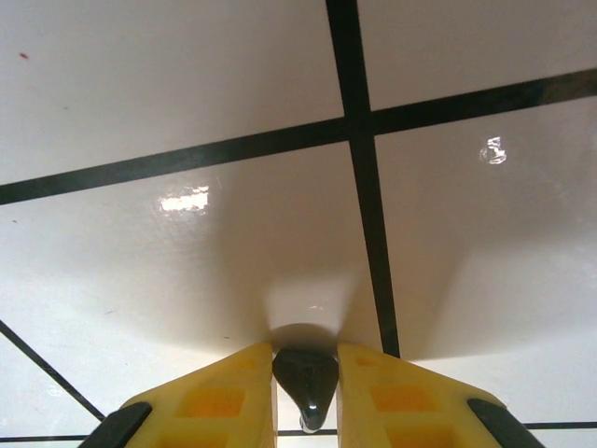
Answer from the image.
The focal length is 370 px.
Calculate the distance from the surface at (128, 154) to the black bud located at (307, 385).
0.064 m
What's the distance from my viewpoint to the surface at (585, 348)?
0.084 m
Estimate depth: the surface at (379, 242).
0.070 m
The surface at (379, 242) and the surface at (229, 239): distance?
0.029 m
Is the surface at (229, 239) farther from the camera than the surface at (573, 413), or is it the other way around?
the surface at (573, 413)
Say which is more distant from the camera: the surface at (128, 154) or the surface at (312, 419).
the surface at (312, 419)
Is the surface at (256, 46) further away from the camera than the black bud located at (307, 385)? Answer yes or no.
no
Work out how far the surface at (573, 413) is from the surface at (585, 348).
0.030 m
